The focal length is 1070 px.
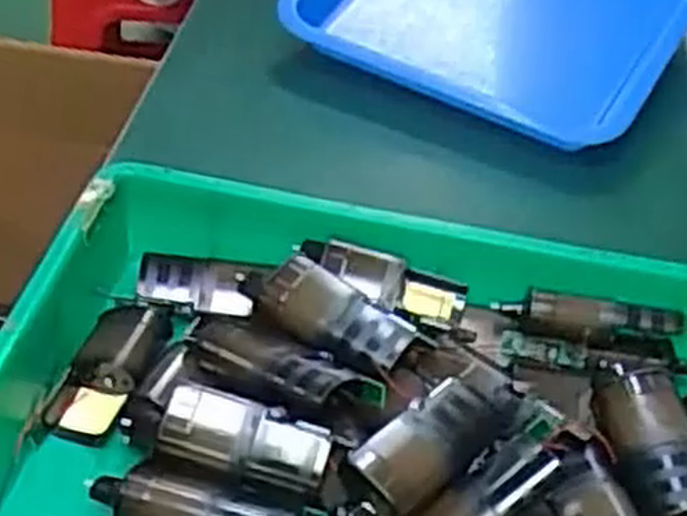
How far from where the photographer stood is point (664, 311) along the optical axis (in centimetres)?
53.3

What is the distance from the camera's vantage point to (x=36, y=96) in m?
1.012

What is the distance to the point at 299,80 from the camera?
79.2 cm

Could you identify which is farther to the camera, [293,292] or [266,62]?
[266,62]

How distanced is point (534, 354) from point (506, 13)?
397mm

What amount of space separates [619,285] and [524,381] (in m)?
0.076

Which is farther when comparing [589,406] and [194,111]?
[194,111]

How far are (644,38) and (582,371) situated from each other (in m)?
0.356

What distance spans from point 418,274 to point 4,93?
597mm

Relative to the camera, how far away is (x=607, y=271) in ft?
1.814

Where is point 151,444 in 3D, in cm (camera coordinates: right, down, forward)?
(-8.8, 8.6, 48.6)

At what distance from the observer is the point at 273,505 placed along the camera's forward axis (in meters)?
0.460

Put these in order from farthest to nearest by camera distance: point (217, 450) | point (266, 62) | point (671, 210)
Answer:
point (266, 62), point (671, 210), point (217, 450)

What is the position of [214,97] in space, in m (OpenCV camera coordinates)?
(-0.098, -0.122, 0.829)

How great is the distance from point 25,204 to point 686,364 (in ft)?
2.311

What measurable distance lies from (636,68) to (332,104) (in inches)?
8.51

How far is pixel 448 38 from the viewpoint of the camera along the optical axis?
0.815 metres

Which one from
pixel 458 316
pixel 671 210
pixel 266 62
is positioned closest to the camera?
pixel 458 316

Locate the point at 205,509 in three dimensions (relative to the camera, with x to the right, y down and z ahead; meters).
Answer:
(-0.059, 0.108, 0.453)

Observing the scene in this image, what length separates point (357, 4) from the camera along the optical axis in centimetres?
85.0

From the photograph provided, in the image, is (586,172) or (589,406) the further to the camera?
(586,172)

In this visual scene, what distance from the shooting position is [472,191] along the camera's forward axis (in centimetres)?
72.6

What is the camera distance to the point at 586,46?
0.841 metres
